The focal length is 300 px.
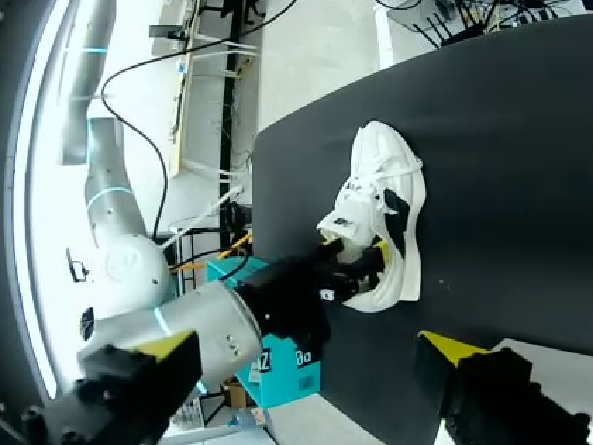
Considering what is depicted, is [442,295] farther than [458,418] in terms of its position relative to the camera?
Yes

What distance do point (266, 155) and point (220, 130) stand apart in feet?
9.221

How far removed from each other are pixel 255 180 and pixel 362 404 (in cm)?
70.6

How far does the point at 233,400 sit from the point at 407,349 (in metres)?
3.254

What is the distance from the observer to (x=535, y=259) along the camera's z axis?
0.260 metres

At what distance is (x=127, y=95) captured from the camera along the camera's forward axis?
2731 mm

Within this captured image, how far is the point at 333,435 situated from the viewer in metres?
1.859

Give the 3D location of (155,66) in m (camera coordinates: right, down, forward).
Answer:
(-1.654, -1.833, 2.852)

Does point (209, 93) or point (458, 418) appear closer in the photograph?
point (458, 418)

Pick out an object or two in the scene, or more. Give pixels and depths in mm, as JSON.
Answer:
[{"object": "shoe", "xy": [383, 224], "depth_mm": 393}]

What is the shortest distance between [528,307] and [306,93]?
2.091 metres

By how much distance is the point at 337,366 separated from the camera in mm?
589

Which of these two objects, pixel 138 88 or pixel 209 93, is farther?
pixel 209 93

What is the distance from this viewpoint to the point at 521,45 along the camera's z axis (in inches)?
9.52

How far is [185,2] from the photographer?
2.847 metres

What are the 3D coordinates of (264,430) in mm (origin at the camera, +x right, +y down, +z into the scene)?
(-408, 2491, 2920)

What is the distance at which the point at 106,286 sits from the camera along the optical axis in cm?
25.6

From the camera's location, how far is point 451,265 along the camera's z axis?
367 mm
